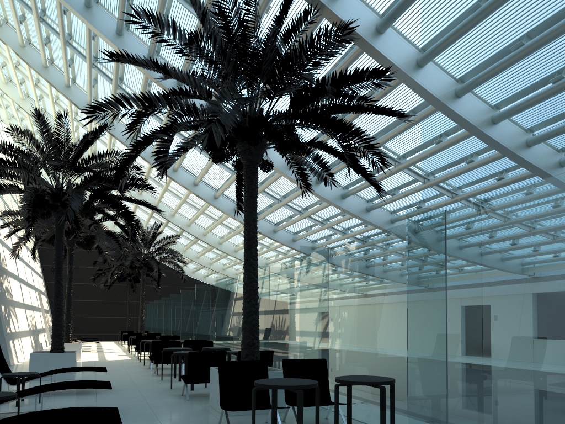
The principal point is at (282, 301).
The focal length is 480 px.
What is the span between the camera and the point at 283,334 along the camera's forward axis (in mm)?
9712

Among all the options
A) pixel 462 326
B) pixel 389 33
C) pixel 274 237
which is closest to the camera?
pixel 462 326

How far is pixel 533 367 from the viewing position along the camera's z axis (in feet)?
13.7

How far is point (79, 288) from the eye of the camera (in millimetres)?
35062

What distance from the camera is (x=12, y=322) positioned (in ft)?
56.1

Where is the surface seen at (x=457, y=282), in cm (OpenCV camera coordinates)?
(185, -20, 509)

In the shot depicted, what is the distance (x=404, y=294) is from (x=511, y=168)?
728 centimetres

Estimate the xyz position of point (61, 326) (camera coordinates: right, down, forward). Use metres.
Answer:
(-5.55, 0.61, 12.09)

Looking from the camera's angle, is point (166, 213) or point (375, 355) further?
point (166, 213)

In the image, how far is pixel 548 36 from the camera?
7200 millimetres

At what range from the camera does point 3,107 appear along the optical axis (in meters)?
26.4

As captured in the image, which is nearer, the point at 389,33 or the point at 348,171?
the point at 348,171

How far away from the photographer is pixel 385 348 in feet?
20.7

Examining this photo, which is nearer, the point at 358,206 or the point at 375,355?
the point at 375,355

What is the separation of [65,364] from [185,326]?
6.90 m

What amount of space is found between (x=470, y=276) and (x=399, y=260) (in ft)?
4.15

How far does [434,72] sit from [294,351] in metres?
5.80

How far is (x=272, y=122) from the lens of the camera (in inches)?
316

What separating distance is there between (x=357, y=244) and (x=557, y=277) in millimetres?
3346

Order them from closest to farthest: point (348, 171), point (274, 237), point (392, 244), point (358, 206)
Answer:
point (392, 244), point (348, 171), point (358, 206), point (274, 237)

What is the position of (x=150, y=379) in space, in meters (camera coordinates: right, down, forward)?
(-3.27, 1.92, 11.91)

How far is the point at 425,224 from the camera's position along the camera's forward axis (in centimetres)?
518

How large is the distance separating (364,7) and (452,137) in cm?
339
